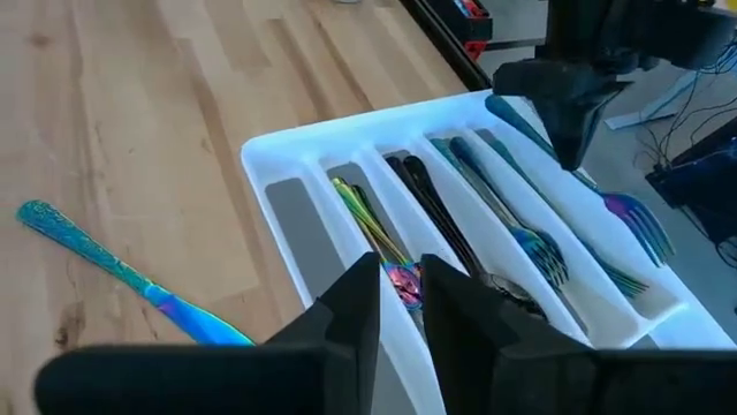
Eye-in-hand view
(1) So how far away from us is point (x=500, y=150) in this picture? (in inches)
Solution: 16.3 inches
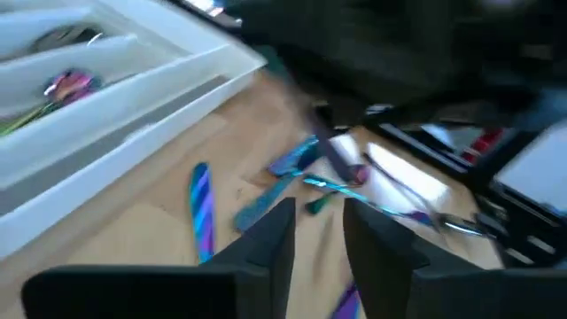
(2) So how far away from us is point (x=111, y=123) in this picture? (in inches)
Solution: 10.3 inches
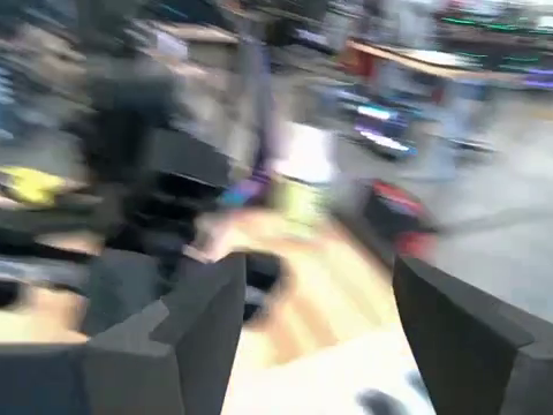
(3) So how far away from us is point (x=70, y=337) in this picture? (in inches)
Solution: 16.4 inches
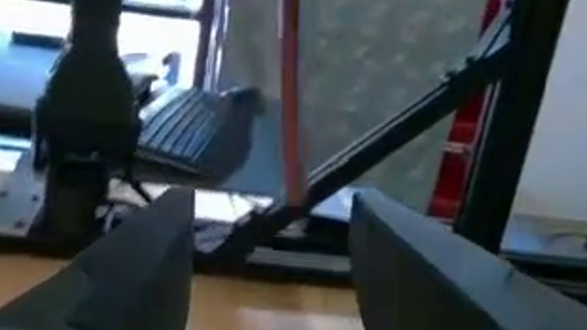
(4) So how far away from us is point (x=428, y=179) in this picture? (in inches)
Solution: 87.8 inches
